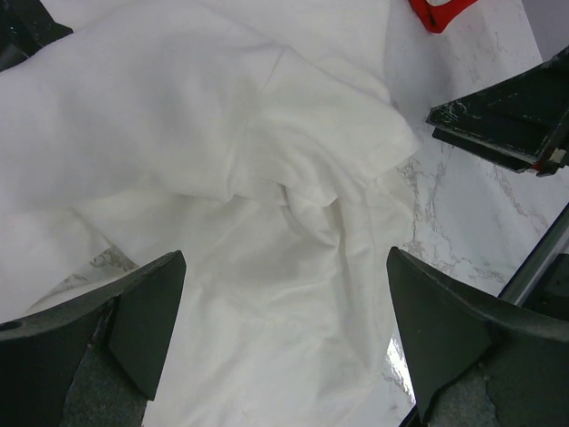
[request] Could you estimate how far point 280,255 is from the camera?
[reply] 0.262 metres, roughly.
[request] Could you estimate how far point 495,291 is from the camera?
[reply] 0.390 metres, roughly.
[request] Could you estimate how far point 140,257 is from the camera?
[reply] 0.199 metres, roughly.
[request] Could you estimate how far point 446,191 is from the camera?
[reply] 0.361 metres, roughly.
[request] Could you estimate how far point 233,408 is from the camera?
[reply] 0.238 metres, roughly.
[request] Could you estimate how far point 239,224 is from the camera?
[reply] 0.248 metres, roughly.
